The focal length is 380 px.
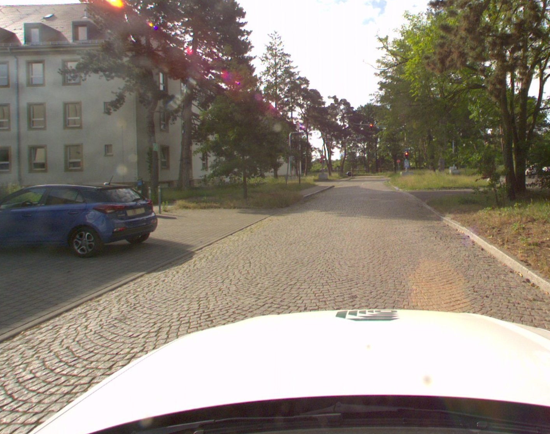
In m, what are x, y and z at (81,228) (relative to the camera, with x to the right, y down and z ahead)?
(-3.81, 0.16, 9.01)

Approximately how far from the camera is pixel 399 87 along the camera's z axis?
537 inches

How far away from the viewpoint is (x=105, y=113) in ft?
100

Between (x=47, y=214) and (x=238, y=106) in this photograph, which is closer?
(x=47, y=214)

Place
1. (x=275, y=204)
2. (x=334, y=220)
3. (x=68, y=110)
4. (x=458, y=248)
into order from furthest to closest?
(x=68, y=110), (x=275, y=204), (x=334, y=220), (x=458, y=248)

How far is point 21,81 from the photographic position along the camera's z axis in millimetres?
34971

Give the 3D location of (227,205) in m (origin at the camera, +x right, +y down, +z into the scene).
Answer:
(-1.96, -0.58, 18.50)

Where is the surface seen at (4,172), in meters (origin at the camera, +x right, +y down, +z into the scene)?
(-21.03, -3.89, 36.09)

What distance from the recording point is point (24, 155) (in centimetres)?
3565

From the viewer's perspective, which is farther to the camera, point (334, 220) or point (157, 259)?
point (334, 220)

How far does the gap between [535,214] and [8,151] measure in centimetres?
3930

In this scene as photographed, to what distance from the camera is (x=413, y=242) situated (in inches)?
295

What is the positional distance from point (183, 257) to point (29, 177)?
107 ft

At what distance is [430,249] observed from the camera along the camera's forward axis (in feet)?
22.1

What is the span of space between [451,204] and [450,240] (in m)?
5.41

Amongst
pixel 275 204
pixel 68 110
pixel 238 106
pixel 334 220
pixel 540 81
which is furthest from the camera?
pixel 68 110

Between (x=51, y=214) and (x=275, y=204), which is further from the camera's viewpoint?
(x=275, y=204)

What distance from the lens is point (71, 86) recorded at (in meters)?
33.9

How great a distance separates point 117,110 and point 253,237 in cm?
2780

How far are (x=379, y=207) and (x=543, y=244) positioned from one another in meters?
9.33

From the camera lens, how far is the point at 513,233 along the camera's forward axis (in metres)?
6.47

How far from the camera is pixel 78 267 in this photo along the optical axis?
26.5 feet

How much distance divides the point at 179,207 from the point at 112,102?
16139 mm
